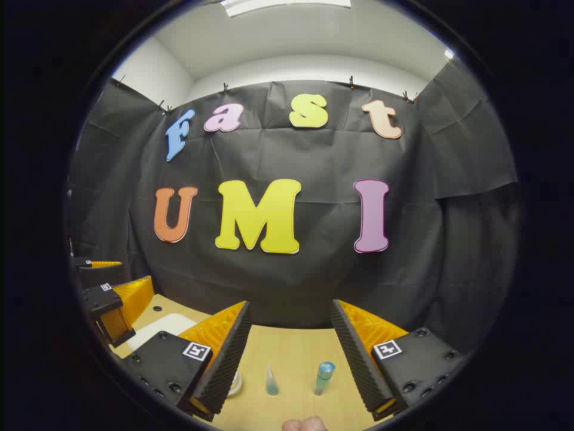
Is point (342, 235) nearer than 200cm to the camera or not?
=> yes
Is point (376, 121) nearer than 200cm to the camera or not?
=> yes
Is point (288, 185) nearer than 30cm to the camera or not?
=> no
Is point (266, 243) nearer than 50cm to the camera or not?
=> no
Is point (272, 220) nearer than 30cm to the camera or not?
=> no
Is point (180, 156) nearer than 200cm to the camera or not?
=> yes
